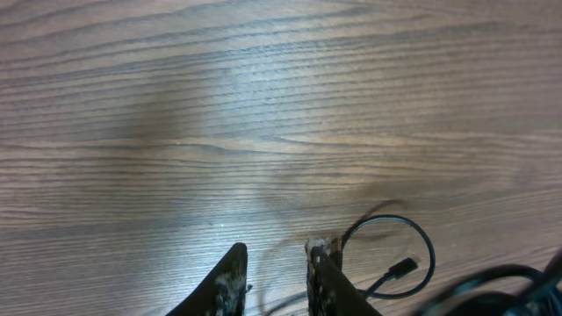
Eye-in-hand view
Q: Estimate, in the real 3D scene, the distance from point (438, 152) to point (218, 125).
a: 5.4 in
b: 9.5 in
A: b
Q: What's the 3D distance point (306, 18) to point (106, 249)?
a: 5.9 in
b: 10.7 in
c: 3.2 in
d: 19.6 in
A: b
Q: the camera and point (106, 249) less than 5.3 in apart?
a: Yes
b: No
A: b
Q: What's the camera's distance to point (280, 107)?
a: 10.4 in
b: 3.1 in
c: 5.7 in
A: a
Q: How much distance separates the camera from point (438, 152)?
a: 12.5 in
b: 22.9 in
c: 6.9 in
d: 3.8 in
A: a
